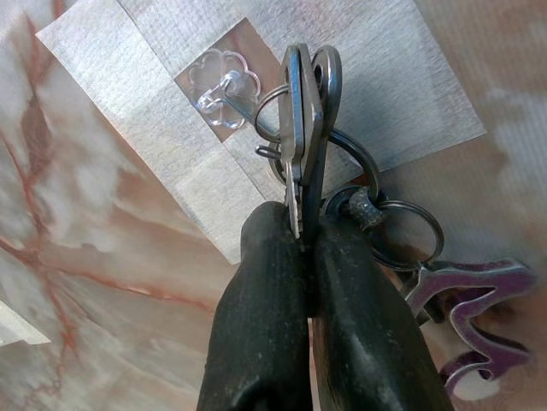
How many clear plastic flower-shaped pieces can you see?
Just one
Calculate the distance from the keys at (302,129) to the point at (186,351).
Around 0.188 metres
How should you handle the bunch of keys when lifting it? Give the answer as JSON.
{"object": "bunch of keys", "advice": "Grip the flat key blades firmly between your fingers, lift slowly, and let the rings and charm hang freely so they don't snag."}
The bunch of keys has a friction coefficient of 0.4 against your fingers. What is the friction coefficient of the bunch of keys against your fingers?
It is 0.4
I want to know how far the keys at (302,129) is from the camera.
Around 0.087 metres
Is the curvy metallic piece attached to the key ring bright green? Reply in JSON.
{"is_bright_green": false, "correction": "The curvy piece is purple with silvery edges."}
